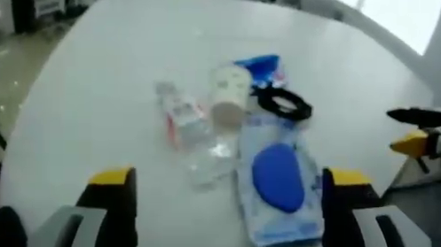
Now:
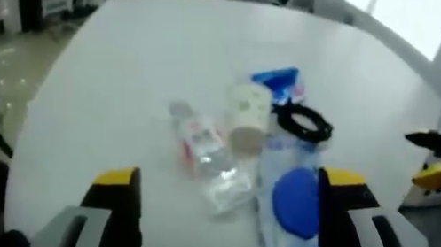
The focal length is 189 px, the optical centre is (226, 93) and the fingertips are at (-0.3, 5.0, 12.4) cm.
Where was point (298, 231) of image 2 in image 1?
[280, 204]
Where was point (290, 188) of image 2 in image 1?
[271, 163]
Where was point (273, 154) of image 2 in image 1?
[252, 130]
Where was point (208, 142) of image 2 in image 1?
[189, 114]
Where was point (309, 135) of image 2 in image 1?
[288, 114]
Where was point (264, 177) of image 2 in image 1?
[244, 150]
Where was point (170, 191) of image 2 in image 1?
[156, 163]
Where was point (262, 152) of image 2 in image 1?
[241, 128]
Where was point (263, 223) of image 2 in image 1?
[243, 193]
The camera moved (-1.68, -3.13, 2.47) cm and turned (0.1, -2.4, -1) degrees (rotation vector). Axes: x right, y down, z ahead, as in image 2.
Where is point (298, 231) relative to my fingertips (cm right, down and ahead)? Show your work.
Match in image 1: (280, 204)
Lens distortion: too large to triangulate
Depth by eye: about 17.7 cm
Right of the camera: about 9.0 cm
Down from the camera: about 17.3 cm
Offset = (right, down, depth) - fingertips = (9.0, 17.3, 17.7) - (-0.3, 5.0, 12.4) = (9.3, 12.3, 5.3) cm
Between the fingers? no
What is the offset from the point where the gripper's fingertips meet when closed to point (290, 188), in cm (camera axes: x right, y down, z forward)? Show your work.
Match in image 1: (271, 163)
Lens distortion: too large to triangulate
Depth by eye: about 22.7 cm
Right of the camera: about 8.9 cm
Down from the camera: about 13.0 cm
Offset = (right, down, depth) - fingertips = (8.9, 13.0, 22.7) - (-0.3, 5.0, 12.4) = (9.2, 8.0, 10.3) cm
Between the fingers? no
